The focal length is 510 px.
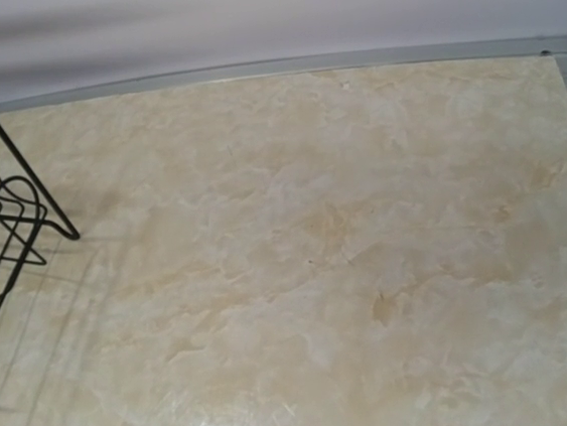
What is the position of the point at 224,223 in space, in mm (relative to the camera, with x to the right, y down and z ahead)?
(-46, 8, 393)

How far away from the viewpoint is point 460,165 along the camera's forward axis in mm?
385

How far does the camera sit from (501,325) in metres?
0.313

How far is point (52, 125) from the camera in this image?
1.620ft

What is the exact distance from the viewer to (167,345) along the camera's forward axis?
0.345 metres

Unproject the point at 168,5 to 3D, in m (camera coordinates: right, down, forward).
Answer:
(-0.107, -0.192, 0.450)

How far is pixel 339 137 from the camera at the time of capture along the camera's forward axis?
16.53 inches

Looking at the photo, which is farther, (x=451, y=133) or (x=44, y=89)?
(x=44, y=89)

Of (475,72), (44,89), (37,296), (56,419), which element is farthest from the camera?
(44,89)

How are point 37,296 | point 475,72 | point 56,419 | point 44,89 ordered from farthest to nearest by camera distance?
point 44,89
point 475,72
point 37,296
point 56,419

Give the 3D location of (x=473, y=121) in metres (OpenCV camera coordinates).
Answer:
(0.157, -0.075, 0.406)

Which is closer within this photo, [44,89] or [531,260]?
[531,260]

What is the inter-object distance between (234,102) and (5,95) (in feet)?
0.950

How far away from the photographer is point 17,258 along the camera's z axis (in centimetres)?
40.8

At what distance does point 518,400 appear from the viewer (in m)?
0.286

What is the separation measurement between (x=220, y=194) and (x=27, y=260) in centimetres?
17.4

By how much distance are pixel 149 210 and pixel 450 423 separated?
0.275 meters

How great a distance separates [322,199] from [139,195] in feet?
0.506

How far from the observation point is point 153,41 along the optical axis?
19.17 inches

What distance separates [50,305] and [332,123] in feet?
0.897

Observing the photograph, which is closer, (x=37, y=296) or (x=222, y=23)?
(x=37, y=296)

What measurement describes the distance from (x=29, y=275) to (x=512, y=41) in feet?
1.615

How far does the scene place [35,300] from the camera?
15.08 inches
